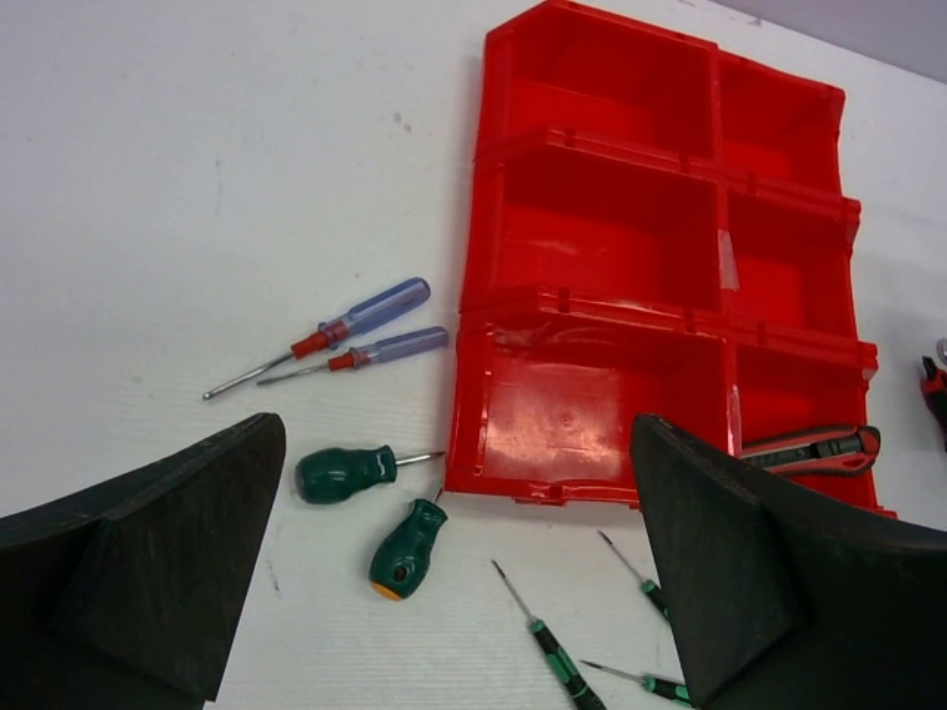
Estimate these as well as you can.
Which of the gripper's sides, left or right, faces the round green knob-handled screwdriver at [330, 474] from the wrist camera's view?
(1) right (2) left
(2)
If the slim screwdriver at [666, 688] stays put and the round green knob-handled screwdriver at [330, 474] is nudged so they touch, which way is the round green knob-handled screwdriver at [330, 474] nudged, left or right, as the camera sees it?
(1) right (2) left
(1)
